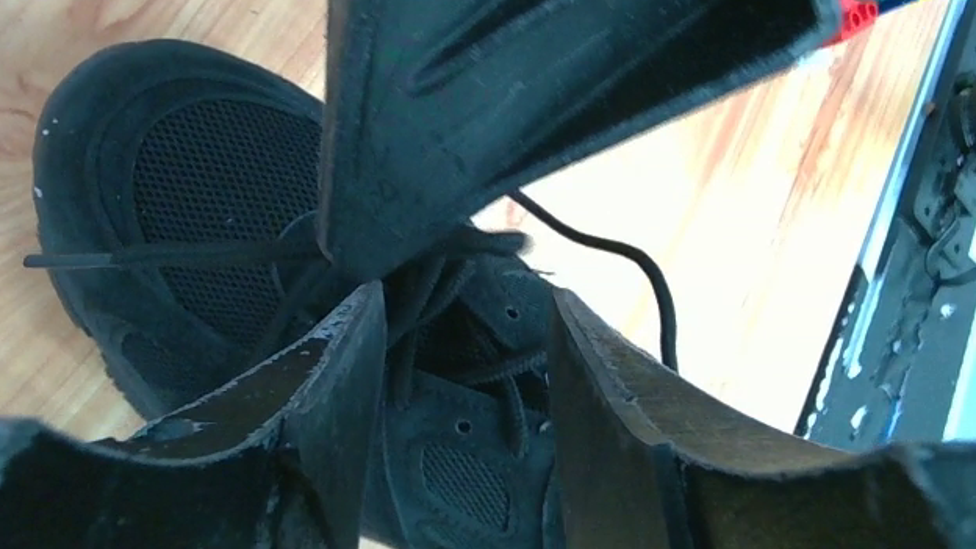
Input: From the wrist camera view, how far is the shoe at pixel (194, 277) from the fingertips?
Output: 6.5 cm.
